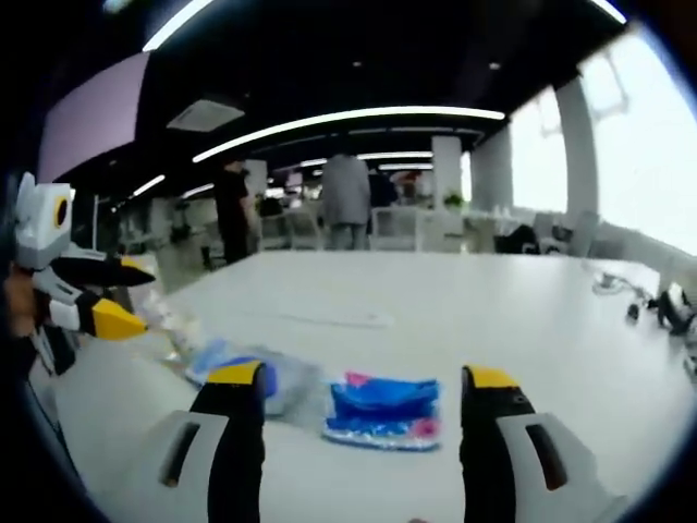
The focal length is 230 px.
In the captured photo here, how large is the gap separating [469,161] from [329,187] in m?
4.653

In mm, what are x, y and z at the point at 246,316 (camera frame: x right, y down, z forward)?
(-263, 119, 485)

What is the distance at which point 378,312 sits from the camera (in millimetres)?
494

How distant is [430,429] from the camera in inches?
7.76

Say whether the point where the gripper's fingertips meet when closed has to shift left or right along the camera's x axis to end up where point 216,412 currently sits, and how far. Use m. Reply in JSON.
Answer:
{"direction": "left", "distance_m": 0.063}

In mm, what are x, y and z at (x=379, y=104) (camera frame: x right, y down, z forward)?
(341, -2753, 3226)

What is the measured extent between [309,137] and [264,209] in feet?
9.546

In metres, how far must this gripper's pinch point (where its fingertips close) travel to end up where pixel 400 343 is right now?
0.268

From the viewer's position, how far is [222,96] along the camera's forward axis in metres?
2.010

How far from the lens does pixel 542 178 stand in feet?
7.844

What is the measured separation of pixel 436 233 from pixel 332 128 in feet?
10.681

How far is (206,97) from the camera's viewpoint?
5.895 ft

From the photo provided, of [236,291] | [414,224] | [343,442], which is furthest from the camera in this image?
[414,224]

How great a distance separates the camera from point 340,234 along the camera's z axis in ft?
7.339

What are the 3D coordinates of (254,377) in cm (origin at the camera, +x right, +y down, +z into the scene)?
(-4.6, 4.9, 8.4)

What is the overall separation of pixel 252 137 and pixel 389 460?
4954 mm

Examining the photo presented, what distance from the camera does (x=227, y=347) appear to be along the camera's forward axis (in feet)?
1.118

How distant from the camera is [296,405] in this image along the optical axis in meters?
0.249

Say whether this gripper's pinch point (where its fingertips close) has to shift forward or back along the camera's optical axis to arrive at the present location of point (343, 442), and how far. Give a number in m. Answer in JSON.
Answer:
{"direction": "forward", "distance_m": 0.069}

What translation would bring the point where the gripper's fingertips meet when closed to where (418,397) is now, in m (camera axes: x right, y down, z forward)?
(0.053, 0.086, 0.087)

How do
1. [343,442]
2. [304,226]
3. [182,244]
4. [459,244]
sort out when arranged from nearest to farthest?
[343,442] → [304,226] → [459,244] → [182,244]

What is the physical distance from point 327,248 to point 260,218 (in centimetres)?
94.1

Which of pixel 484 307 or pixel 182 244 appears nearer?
pixel 484 307

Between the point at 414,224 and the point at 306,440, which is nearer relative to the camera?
the point at 306,440

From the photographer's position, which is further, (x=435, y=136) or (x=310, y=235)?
(x=435, y=136)

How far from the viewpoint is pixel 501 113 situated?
113.32 inches

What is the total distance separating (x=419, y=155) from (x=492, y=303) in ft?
16.980
